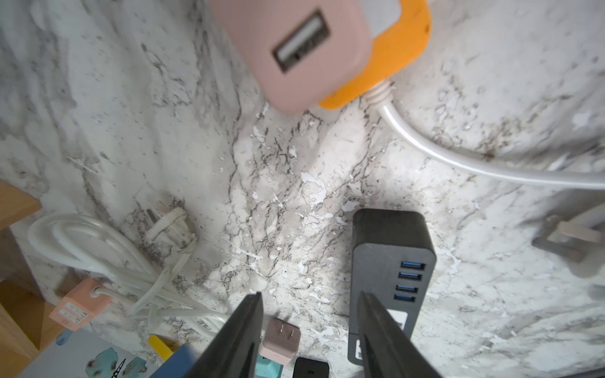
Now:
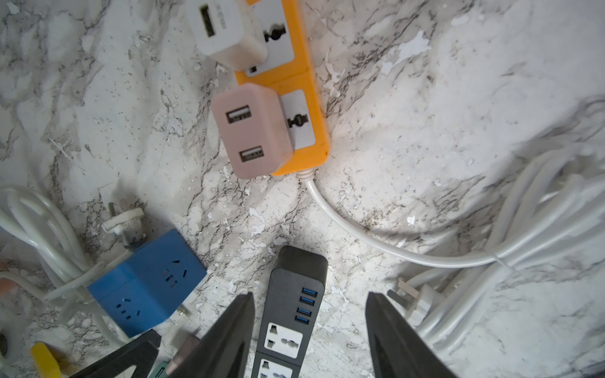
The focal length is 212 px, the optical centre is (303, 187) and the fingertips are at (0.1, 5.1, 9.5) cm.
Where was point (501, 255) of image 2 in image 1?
out of view
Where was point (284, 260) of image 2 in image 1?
[364, 230]
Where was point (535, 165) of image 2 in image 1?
out of view
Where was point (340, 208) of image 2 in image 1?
[440, 136]
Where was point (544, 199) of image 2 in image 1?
out of view
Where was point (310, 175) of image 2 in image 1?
[386, 96]
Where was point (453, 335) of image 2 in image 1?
out of view
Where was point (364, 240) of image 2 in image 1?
[485, 173]
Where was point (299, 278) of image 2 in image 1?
[396, 251]
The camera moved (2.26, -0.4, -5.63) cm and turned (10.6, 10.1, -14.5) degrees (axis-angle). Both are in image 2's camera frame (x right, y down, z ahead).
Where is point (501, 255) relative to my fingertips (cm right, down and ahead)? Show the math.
Same point in image 1: out of view, so can't triangulate
Estimated depth ~ 14.5 cm
Right of the camera ~ 13.6 cm
Down from the camera ~ 4.4 cm
Offset = (right, down, depth) - fingertips = (13.6, 4.4, 14.5) - (0.1, 5.1, 9.5) = (13.5, -0.7, 5.0) cm
Between the fingers? no
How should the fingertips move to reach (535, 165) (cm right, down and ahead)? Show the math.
Same point in image 1: out of view, so can't triangulate
Estimated depth ~ 14.4 cm
Right of the camera = (x - centre x) * depth / focal length = (535 - 303) * 14.4 / 212 = 15.8 cm
Down from the camera = (y - centre y) * depth / focal length = (165 - 187) * 14.4 / 212 = -1.5 cm
Offset = (right, down, depth) - fingertips = (15.8, -1.5, 14.4) - (0.1, 5.1, 9.5) = (15.7, -6.6, 4.9) cm
Between the fingers? no
